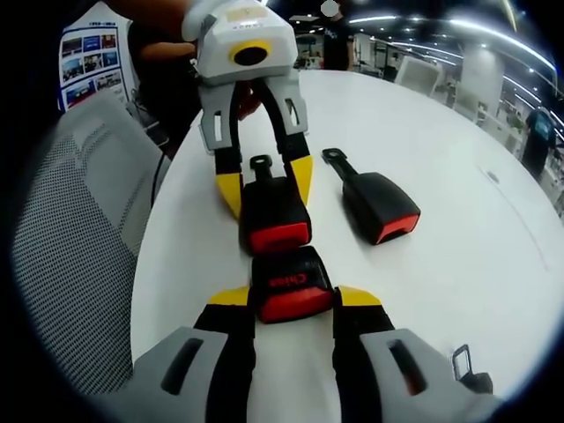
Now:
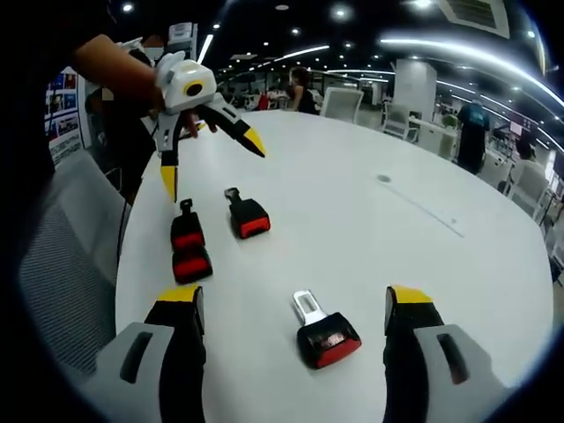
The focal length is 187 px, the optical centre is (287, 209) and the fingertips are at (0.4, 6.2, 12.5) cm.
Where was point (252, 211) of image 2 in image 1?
[395, 200]
